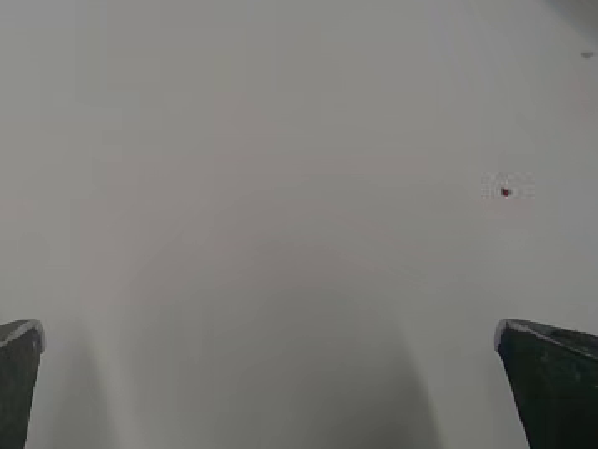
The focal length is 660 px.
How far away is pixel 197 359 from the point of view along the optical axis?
0.392ft

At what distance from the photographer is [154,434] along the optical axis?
0.113 m

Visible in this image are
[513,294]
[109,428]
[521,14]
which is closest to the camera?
[109,428]

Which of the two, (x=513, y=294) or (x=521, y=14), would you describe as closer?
(x=513, y=294)

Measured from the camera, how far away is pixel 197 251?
129 millimetres

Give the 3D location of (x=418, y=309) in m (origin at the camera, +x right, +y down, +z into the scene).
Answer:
(0.023, 0.017, 0.129)

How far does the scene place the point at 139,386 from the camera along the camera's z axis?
11.6cm

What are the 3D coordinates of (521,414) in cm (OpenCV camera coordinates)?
(3.1, 2.7, 9.6)

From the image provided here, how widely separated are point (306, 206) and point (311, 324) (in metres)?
0.025

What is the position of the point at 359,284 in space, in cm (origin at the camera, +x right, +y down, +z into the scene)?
(1.2, 1.2, 13.0)

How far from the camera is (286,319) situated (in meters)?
0.125

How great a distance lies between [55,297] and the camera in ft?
0.396

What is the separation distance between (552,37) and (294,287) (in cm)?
8.9

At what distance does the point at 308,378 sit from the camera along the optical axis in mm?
121

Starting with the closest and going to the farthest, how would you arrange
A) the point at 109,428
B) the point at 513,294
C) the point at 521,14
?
the point at 109,428 < the point at 513,294 < the point at 521,14

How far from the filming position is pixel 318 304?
12.7 centimetres

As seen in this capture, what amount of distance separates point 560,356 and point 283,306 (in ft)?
0.174

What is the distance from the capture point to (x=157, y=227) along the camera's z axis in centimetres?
13.0

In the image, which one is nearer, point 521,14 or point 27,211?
point 27,211

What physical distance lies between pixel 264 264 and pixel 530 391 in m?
0.055

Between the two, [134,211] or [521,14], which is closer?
[134,211]
